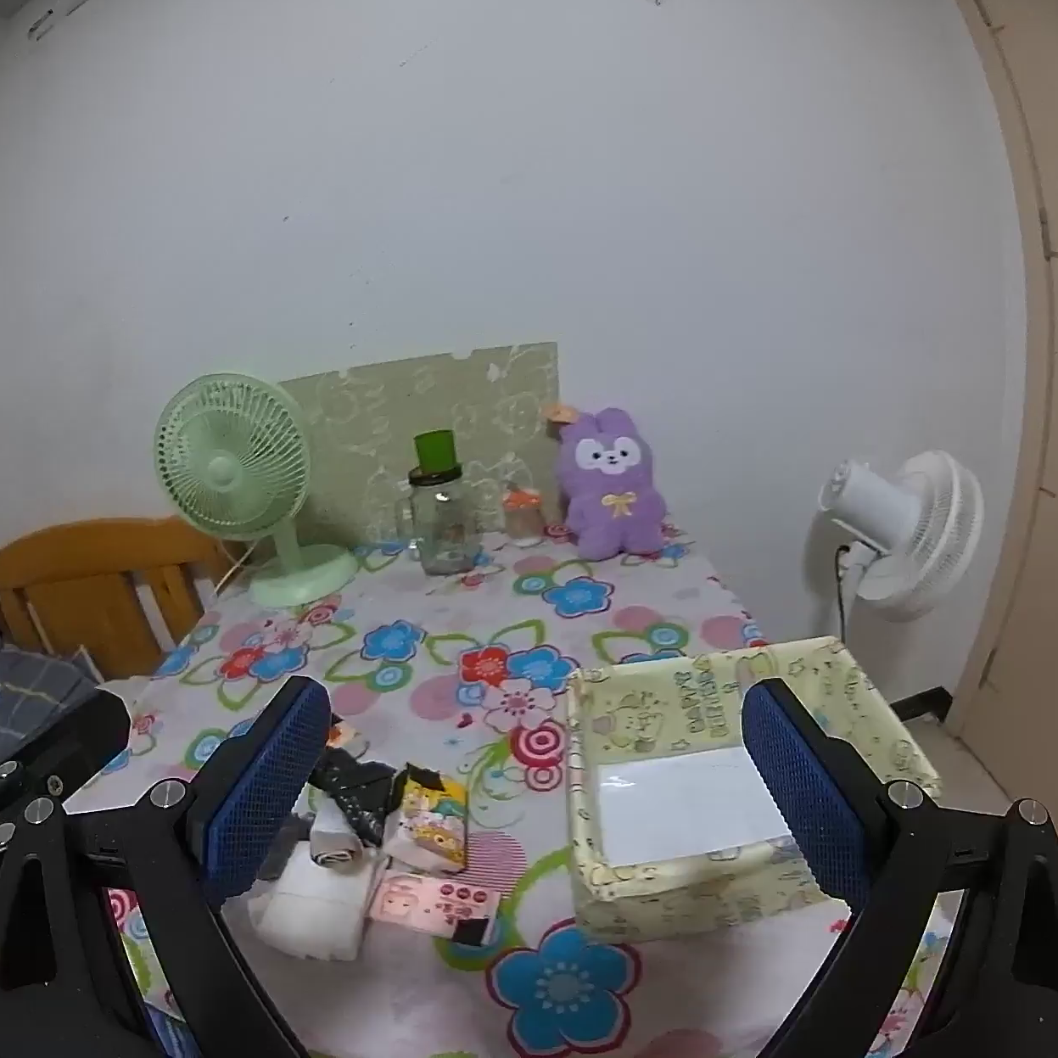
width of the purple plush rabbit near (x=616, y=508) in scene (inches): 4.7
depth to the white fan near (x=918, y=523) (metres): 0.646
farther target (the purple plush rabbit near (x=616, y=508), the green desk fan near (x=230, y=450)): purple plush rabbit
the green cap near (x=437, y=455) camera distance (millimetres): 654
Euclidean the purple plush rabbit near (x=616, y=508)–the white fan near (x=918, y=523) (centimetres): 48.3
